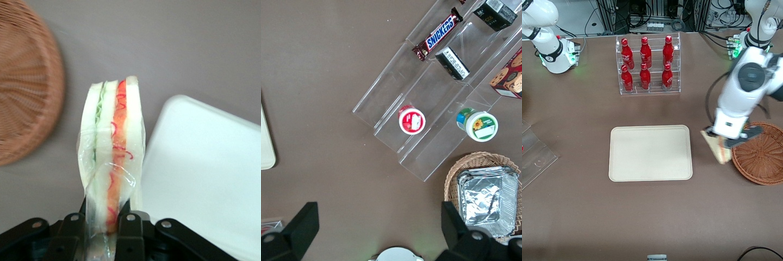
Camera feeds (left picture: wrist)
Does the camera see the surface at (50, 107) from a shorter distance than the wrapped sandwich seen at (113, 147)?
No.
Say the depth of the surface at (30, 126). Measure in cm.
38.2 centimetres.
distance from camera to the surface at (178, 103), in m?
0.402 metres.
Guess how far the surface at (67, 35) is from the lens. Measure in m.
0.382 metres.
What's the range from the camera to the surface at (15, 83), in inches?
14.9 inches.
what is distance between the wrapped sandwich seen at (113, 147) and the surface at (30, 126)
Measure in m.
0.301 metres.
